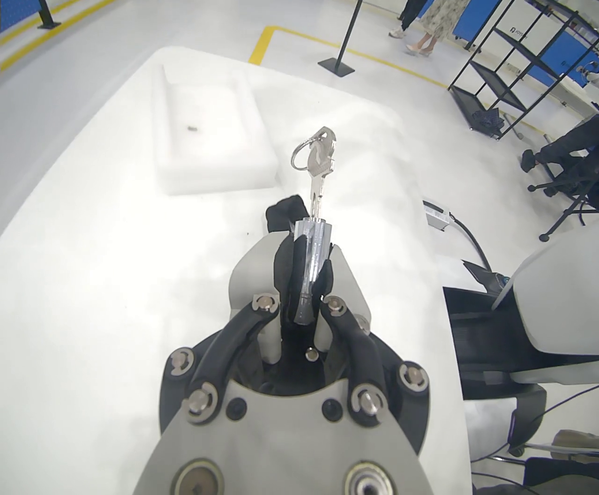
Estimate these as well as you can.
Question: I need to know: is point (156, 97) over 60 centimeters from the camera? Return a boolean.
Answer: False

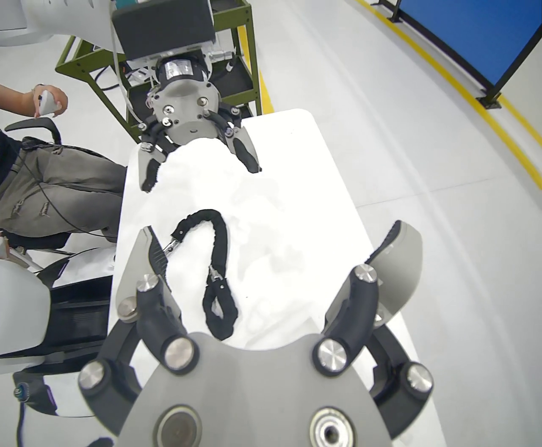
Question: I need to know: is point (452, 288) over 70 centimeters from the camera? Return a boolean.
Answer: True

